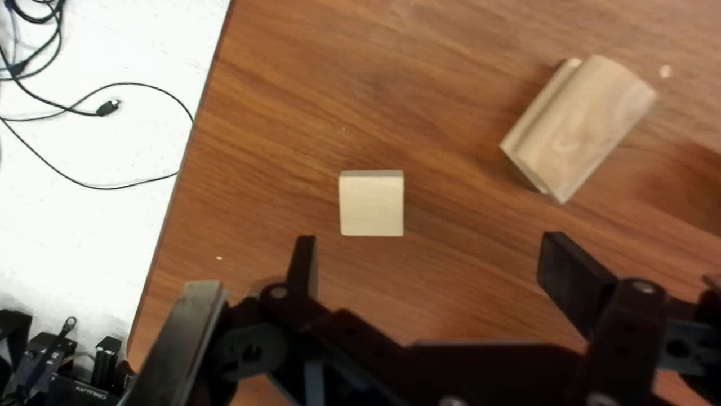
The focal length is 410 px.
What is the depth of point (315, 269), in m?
0.143
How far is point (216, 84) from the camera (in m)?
0.200
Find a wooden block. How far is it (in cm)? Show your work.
Pixel: (369, 188)
Edge pixels: (371, 170), (371, 235)
Apparent size = 235 - 170 = 65 px
Actual size ≈ 3.0 cm
Distance from the camera = focal length · actual size / apparent size = 410 · 3.0 / 65 = 18.9 cm
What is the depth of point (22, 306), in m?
1.175
